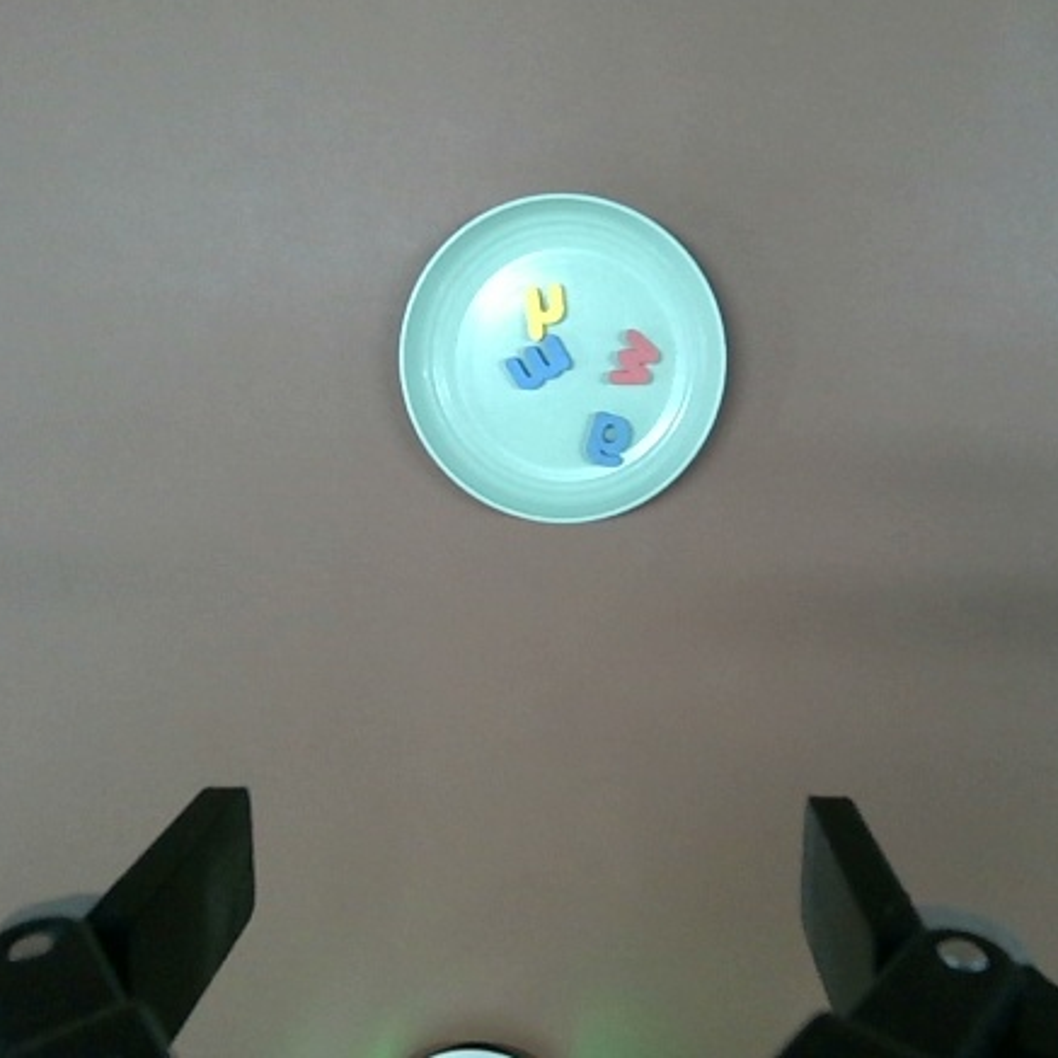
The real width of the plate @ (562, 349) is roughly 19.9 cm.
The z-distance from the camera to the plate @ (562, 349) is 58.9 cm.
